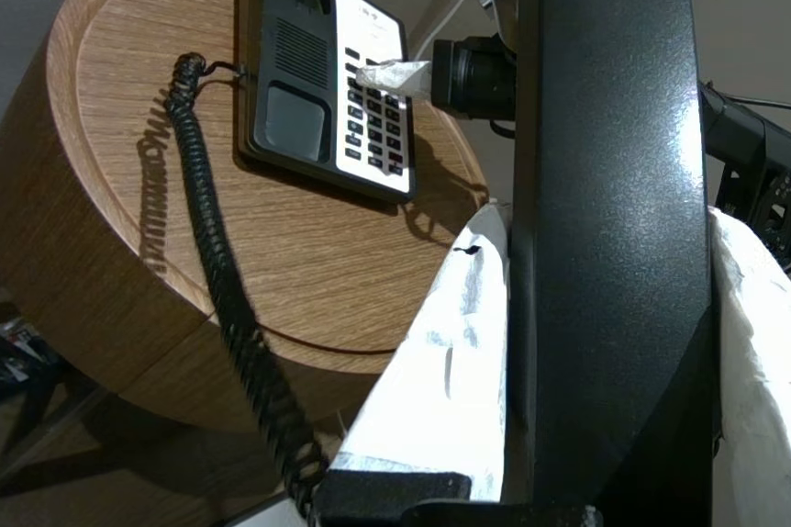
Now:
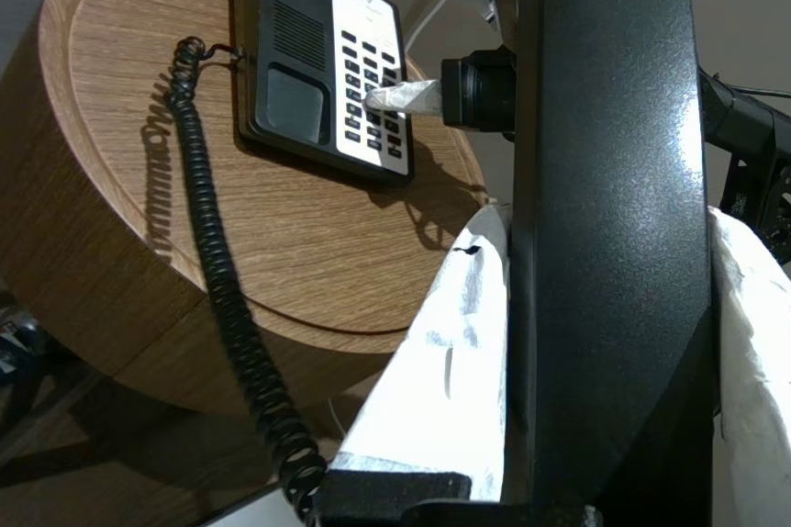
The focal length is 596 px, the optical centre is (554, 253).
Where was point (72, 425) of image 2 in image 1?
[84, 433]
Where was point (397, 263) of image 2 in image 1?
[400, 281]
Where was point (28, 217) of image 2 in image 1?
[35, 238]
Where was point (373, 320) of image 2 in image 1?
[374, 339]
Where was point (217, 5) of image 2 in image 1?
[223, 24]
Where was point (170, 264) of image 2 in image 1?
[171, 287]
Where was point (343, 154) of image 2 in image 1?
[344, 172]
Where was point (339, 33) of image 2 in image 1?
[343, 50]
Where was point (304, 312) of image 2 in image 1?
[305, 333]
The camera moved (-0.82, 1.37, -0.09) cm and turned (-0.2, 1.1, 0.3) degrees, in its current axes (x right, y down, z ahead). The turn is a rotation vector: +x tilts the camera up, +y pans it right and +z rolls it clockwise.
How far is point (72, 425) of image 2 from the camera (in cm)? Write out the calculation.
In image 1: (84, 433)
Lens distortion: too large to triangulate
Depth ~ 78.6 cm
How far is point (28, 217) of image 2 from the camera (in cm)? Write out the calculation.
In image 1: (35, 238)
Lens distortion: too large to triangulate
Depth ~ 37.9 cm
